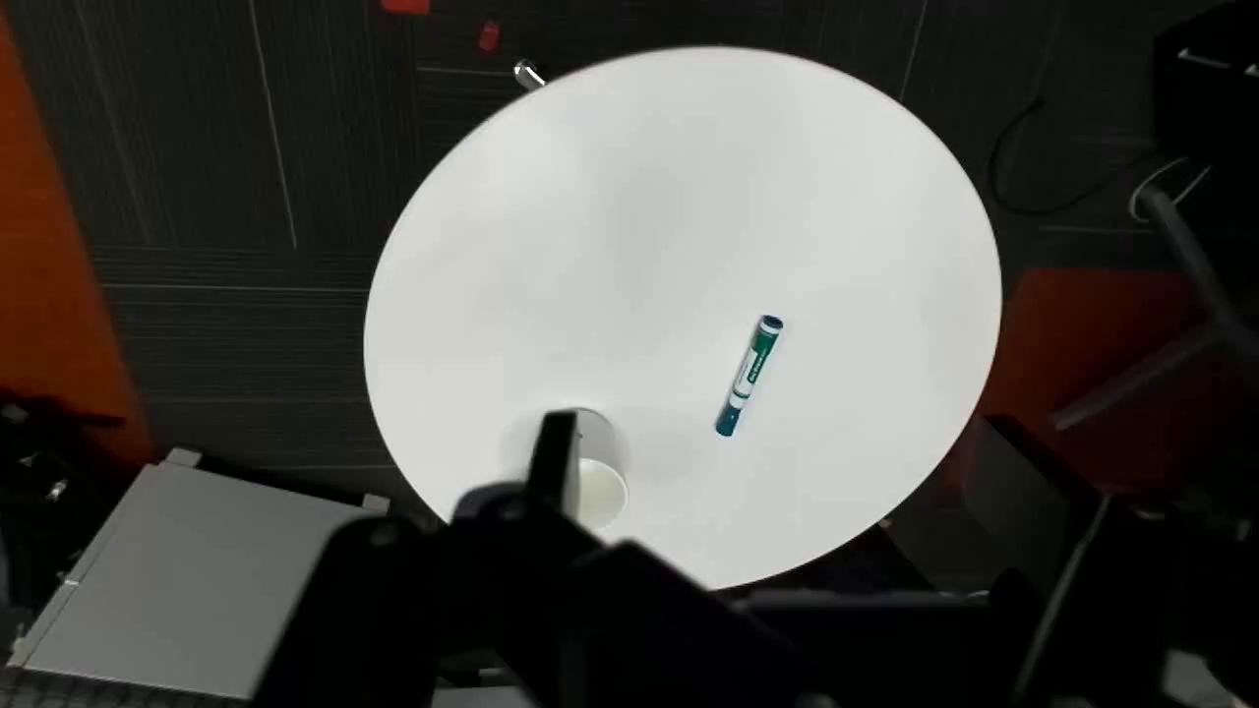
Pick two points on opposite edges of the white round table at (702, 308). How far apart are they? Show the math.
Physical span ≈ 57.6 cm
Endpoints: (393, 230), (985, 381)
Apparent span = √((985 − 393)² + (381 − 230)²) = 611 px
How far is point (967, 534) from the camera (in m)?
2.17
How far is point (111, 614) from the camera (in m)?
1.20
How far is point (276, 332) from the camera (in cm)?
143.0
